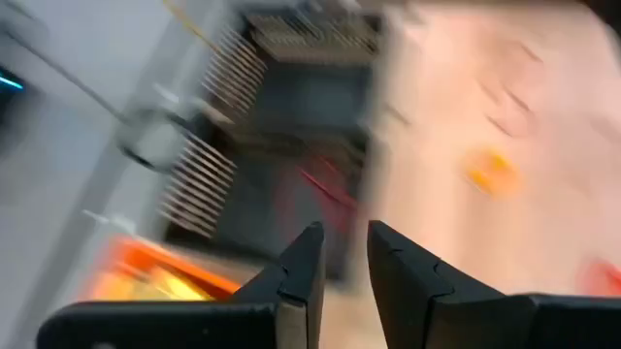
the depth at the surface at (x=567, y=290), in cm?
About 34.2 cm.
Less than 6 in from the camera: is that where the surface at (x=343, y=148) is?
No.
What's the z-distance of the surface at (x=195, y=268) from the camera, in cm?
About 21.9 cm.
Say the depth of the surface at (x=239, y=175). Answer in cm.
About 31.7 cm.
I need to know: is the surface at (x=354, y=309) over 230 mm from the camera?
Yes.
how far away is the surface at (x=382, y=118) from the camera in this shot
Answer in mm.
About 464 mm.
